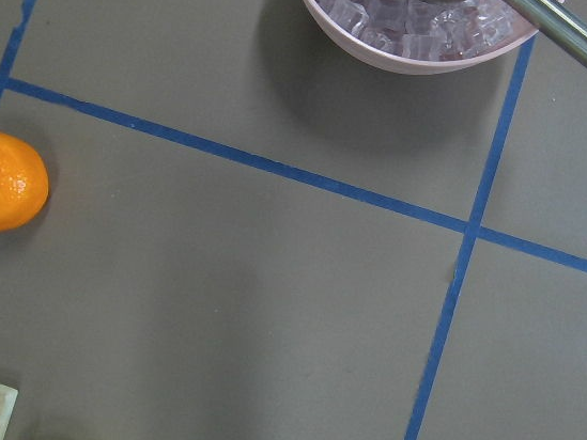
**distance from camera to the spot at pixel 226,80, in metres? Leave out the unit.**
0.404

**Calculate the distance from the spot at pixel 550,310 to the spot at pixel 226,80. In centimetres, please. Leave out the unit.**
32.5

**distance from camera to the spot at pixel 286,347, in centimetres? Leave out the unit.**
39.8

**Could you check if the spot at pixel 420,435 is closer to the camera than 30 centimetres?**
Nope.

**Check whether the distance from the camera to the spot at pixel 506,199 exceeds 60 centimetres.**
Nope.

